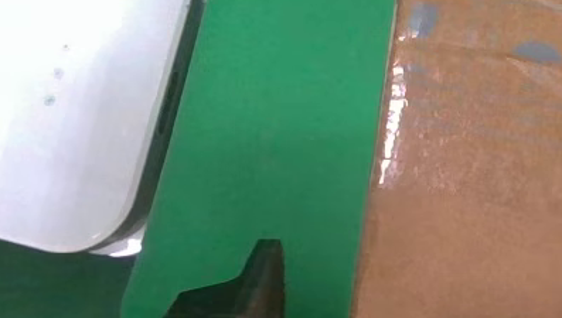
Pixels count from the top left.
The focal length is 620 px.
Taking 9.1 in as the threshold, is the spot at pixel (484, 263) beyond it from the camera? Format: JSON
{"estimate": false}

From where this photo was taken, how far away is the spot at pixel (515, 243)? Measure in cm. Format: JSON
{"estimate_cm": 12.3}

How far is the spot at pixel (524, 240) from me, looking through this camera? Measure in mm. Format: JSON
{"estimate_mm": 122}

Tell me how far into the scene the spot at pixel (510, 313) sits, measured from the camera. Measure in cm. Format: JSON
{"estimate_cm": 12.0}

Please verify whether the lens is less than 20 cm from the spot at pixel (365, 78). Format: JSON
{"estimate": false}

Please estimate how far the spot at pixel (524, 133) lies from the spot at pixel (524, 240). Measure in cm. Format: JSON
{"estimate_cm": 2.4}

